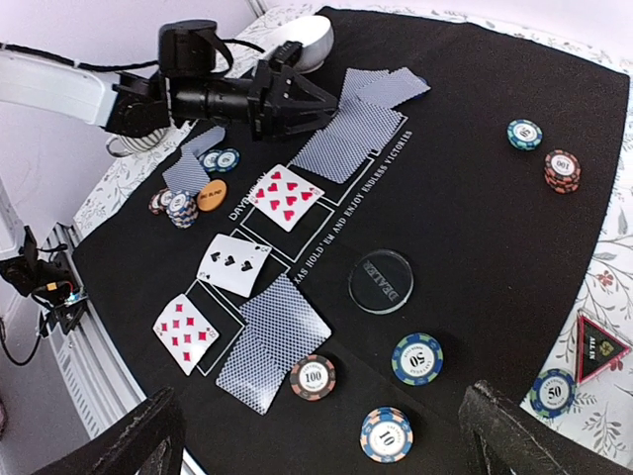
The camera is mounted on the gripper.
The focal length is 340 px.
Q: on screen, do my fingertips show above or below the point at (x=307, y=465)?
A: above
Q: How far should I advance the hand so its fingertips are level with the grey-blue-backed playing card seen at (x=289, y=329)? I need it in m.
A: about 0.18 meters
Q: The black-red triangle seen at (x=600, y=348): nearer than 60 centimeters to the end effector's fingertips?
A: yes
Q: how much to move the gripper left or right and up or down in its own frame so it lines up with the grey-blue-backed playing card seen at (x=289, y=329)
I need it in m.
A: 0.03 meters to the left and 0.13 meters down
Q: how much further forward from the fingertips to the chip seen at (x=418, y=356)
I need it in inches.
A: about 5 inches
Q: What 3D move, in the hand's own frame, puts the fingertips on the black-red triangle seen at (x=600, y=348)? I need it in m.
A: 0.24 meters to the right, 0.08 meters down and 0.08 meters forward
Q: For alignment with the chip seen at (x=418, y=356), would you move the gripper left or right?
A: right
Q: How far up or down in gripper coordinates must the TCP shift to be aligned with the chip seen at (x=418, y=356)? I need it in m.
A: 0.10 meters down
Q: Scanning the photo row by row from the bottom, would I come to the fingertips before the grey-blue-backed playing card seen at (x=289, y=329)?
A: yes
